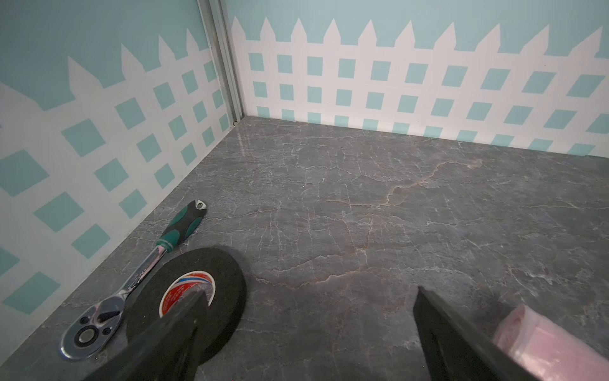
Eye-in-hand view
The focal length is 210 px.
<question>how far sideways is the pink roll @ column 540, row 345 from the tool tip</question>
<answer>Right: 14.7 cm</answer>
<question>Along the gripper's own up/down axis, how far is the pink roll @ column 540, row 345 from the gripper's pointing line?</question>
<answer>Down: 5.8 cm</answer>
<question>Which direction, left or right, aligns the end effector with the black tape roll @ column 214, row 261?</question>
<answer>Left</answer>
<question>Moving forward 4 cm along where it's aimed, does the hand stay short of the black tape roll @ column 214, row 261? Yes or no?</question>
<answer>Yes</answer>
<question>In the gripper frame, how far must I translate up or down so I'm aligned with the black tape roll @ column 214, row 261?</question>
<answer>Down: 6.3 cm</answer>
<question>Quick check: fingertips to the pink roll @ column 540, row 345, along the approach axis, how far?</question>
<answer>1.4 cm</answer>
